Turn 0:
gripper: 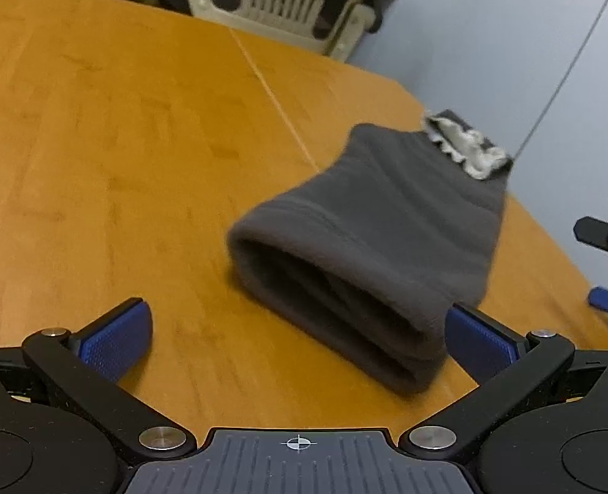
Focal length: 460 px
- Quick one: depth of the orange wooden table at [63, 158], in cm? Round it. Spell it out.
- twenty centimetres
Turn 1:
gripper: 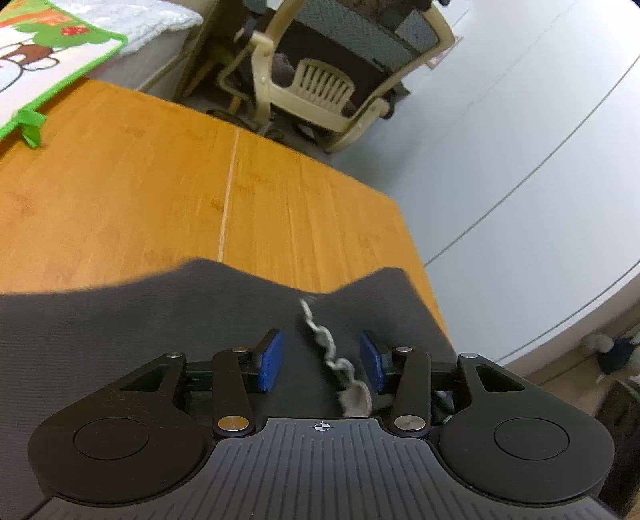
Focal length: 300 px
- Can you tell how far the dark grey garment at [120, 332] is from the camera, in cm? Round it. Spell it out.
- twelve centimetres
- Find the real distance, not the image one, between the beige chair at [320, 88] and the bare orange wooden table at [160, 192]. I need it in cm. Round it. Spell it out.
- seventy-one centimetres
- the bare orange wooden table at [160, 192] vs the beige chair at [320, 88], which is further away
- the beige chair
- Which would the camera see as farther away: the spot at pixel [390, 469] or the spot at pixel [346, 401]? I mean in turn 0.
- the spot at pixel [346, 401]
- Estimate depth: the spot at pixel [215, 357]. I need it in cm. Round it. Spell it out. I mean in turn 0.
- sixteen centimetres
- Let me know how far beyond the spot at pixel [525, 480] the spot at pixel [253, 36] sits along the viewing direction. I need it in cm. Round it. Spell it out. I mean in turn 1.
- fifty-four centimetres
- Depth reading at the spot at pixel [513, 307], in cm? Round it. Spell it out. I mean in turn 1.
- sixty-three centimetres
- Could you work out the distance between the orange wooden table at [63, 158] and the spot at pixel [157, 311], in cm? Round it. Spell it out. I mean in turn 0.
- ten centimetres
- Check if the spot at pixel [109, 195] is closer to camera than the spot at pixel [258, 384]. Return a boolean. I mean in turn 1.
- false
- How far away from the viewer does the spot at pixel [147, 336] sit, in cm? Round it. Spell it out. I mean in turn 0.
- fourteen centimetres
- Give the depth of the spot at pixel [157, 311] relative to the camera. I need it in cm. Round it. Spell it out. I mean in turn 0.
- seventeen centimetres
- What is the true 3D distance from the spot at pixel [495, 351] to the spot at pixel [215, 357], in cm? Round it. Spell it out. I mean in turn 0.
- ten centimetres
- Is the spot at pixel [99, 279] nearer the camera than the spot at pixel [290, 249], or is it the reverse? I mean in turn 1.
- the spot at pixel [99, 279]
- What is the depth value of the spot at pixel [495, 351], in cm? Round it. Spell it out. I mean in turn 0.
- eleven centimetres
